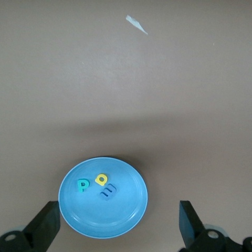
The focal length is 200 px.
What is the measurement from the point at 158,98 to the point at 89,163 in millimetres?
208

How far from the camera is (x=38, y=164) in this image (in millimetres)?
459

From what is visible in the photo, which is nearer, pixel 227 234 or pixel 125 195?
pixel 125 195

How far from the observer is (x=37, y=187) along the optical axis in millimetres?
467

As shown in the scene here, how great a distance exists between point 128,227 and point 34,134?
0.301 meters

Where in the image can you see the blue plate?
[119, 217]

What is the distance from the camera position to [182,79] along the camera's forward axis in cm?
43.9

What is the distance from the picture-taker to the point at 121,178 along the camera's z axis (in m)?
0.466

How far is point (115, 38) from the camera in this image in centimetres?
42.0

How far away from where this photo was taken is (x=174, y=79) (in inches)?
17.27

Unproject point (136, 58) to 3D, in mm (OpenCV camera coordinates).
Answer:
(22, -141, 429)

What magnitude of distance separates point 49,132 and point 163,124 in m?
0.251

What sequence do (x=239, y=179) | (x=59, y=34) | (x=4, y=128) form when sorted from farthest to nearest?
(x=239, y=179) → (x=4, y=128) → (x=59, y=34)

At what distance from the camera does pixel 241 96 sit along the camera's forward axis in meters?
0.450

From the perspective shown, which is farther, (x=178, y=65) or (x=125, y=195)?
(x=125, y=195)

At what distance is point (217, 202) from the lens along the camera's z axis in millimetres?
492

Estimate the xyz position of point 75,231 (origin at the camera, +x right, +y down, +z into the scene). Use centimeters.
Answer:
(-12.1, 25.4, 49.0)

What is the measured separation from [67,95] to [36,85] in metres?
0.065
